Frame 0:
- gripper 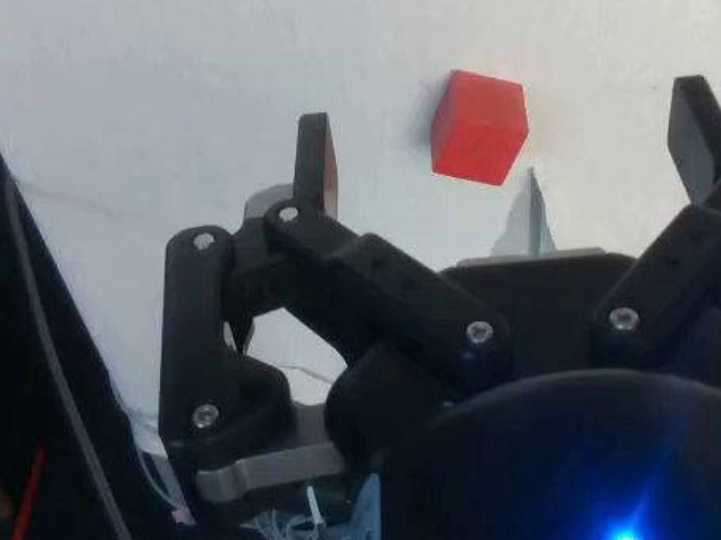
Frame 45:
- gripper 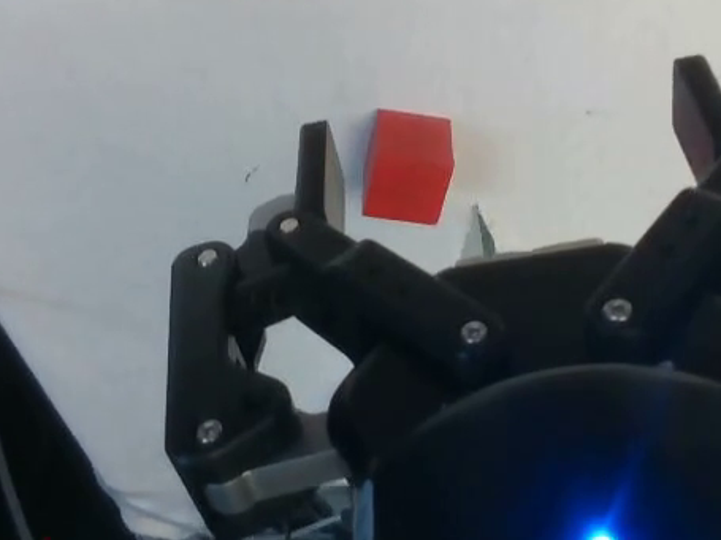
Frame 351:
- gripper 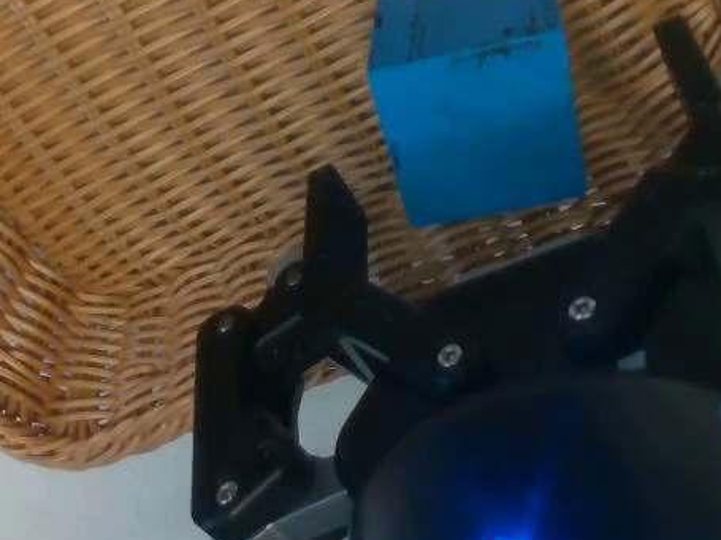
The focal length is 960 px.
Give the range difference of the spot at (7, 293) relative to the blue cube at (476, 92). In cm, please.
9.5 cm.
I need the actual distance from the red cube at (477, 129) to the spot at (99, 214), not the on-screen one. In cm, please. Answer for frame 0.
30.8 cm.
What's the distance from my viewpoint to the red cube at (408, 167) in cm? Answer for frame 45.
57.5 cm.
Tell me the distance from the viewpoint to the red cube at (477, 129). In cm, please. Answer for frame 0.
59.5 cm.
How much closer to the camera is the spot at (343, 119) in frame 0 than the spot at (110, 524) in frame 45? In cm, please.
41.0 cm.
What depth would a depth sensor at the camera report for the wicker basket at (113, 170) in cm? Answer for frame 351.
32.1 cm.
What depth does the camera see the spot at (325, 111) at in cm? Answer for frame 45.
61.2 cm.
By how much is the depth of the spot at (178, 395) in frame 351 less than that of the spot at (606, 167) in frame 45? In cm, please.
32.0 cm.
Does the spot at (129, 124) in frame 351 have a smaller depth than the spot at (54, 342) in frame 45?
Yes.
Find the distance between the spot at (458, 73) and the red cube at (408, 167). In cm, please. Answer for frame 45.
6.9 cm.
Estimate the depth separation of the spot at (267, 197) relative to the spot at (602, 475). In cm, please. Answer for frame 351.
21.6 cm.
